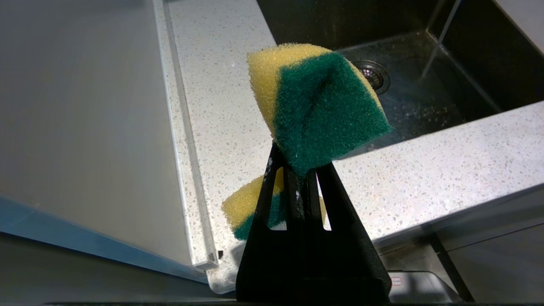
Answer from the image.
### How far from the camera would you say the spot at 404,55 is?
approximately 734 mm

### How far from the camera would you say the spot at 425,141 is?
approximately 350 mm

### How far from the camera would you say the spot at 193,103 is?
approximately 342 mm

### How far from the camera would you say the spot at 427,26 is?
approximately 714 mm

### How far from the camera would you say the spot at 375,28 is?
approximately 698 mm

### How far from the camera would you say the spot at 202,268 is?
approximately 263 mm

